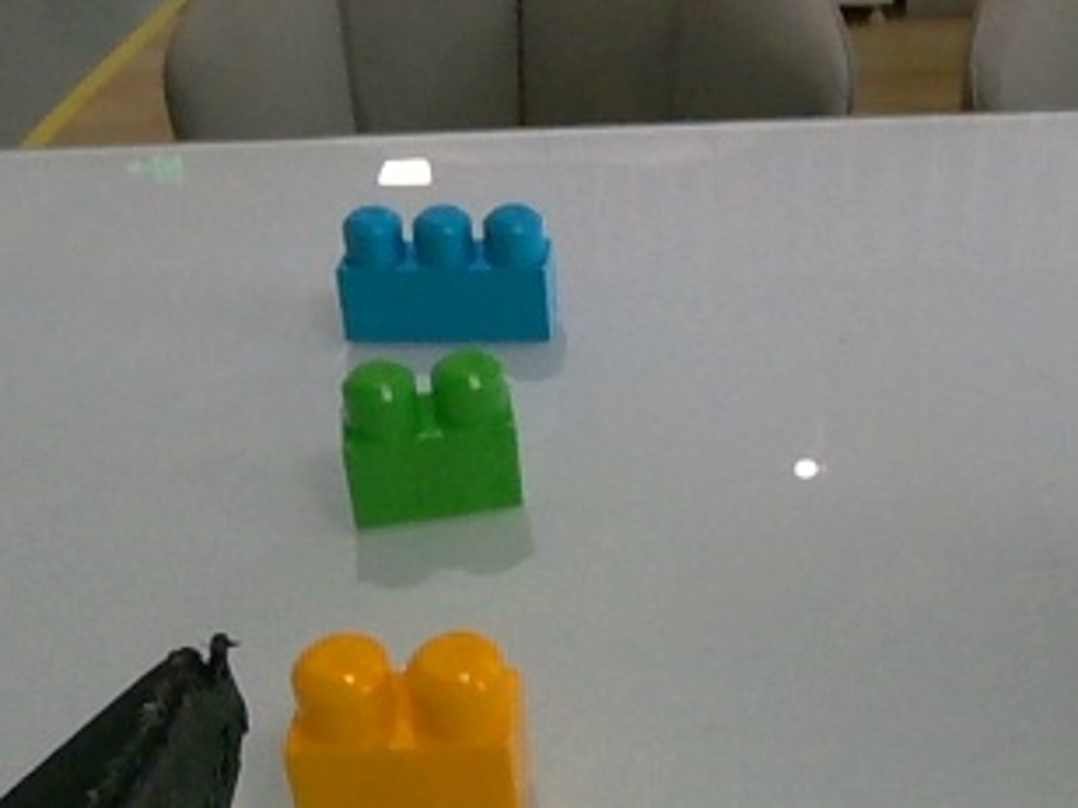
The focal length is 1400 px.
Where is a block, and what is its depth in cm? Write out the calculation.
Pixel: (400, 757)
Edges: (285, 738), (523, 738)
Apparent size = 523 − 285 = 238 px
Physical size ≈ 6.5 cm
Depth = focal length × physical size ÷ apparent size = 1400 × 6.5 ÷ 238 = 38.2 cm
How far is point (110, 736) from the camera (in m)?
0.086
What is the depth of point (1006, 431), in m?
0.570
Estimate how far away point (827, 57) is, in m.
0.939
